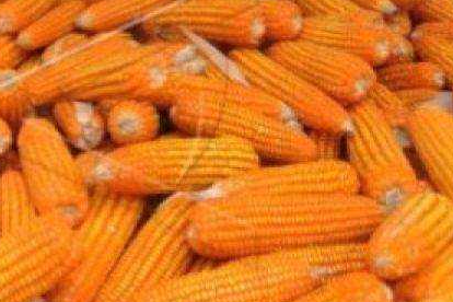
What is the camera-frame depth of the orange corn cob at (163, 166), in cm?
80.3
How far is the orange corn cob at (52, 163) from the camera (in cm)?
80.1
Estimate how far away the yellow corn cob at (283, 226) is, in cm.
73.8
